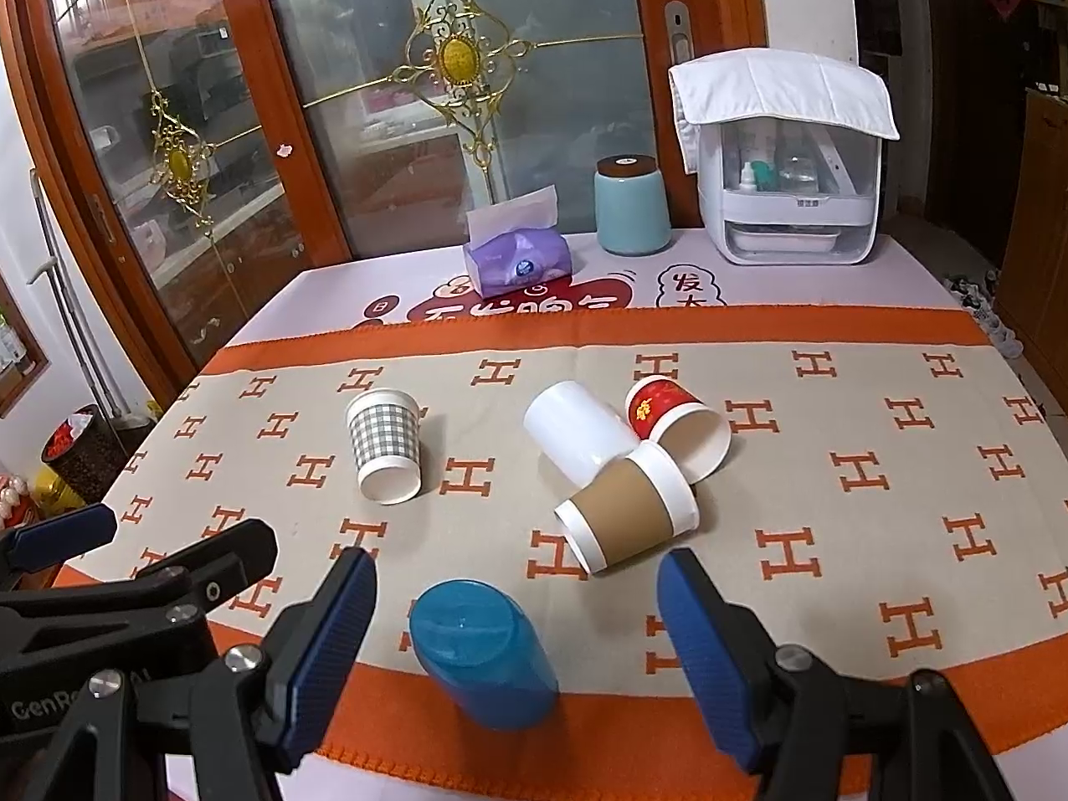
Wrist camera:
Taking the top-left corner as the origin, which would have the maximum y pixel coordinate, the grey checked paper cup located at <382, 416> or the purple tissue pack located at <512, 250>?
The grey checked paper cup.
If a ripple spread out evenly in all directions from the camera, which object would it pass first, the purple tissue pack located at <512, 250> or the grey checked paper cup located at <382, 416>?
The grey checked paper cup.
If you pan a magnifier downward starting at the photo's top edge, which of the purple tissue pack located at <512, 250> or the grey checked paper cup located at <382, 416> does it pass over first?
The purple tissue pack.
